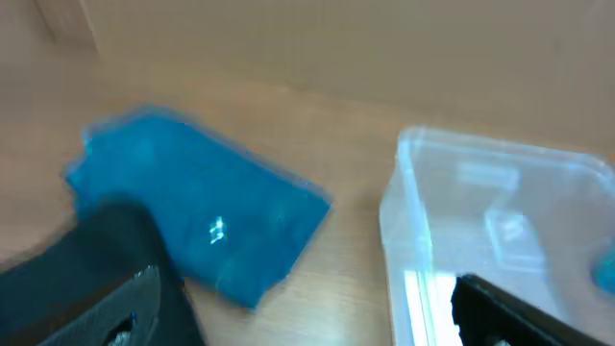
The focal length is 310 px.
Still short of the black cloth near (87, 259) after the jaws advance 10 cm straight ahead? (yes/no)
Yes
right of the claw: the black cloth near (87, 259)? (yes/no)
No
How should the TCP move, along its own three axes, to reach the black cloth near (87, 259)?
22.1 cm left, 14.1 cm down, 16.9 cm forward
